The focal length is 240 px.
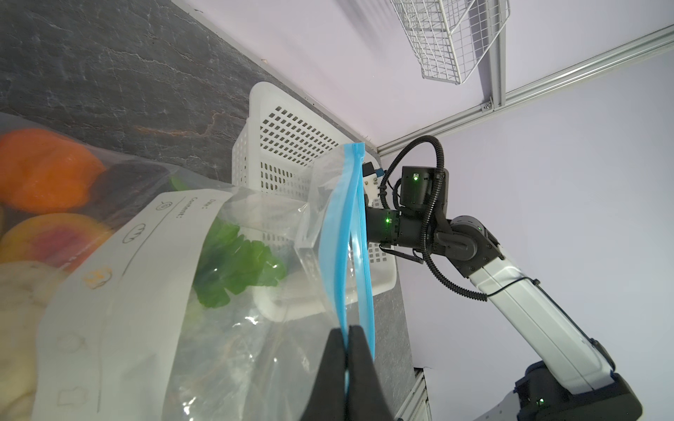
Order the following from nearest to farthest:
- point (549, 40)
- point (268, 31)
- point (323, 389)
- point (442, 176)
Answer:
point (323, 389) < point (442, 176) < point (268, 31) < point (549, 40)

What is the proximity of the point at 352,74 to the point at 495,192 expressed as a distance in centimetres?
52.6

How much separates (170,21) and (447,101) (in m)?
0.673

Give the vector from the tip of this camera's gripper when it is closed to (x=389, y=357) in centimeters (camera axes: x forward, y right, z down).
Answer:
(52.0, 12.6, 31.3)

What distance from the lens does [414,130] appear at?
32.75 inches

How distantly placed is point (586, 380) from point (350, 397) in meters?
0.406

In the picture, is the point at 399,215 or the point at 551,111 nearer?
the point at 399,215

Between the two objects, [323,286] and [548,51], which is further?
[548,51]

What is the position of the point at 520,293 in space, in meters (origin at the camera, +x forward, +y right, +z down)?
(0.317, 0.240, 0.108)

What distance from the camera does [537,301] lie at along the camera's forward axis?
31.0cm

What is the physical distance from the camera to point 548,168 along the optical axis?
65.0cm

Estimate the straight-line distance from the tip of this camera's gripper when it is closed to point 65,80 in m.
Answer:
0.329

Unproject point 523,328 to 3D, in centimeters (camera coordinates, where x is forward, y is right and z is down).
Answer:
(31.7, 24.4, 15.2)

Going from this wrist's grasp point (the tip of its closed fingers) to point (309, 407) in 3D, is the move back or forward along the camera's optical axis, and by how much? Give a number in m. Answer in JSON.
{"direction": "back", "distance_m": 0.033}

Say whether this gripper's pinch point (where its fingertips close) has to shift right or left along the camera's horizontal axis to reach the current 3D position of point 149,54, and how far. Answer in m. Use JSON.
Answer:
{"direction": "left", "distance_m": 0.232}

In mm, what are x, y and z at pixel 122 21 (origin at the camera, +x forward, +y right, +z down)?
(271, -250, -198)

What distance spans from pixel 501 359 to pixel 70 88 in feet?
3.188

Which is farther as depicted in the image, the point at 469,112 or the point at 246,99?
the point at 469,112

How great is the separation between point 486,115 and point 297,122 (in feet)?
2.139

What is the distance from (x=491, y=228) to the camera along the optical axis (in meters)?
0.709

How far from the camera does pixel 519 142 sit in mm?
690

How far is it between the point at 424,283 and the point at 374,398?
80.2cm

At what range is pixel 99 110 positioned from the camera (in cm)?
23.7

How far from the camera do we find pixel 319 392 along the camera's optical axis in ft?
0.208

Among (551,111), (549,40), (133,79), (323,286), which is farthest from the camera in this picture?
(551,111)

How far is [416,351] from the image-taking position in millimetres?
784

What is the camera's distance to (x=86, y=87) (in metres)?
0.233
